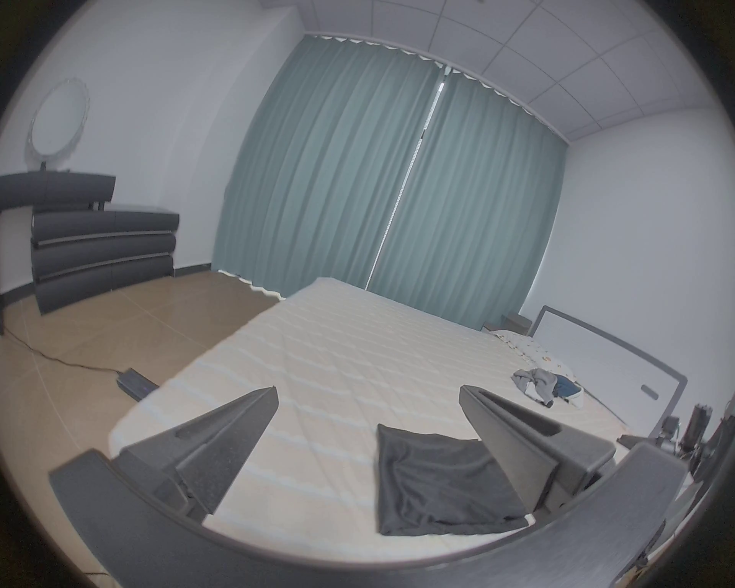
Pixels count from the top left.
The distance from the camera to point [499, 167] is 1.49 m.
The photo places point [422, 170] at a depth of 1.53 m.
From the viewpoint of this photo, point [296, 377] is 0.42 m away.
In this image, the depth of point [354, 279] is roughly 1.77 m.
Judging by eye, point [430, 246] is 1.69 m from the camera.
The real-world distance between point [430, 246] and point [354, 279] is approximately 0.74 m.
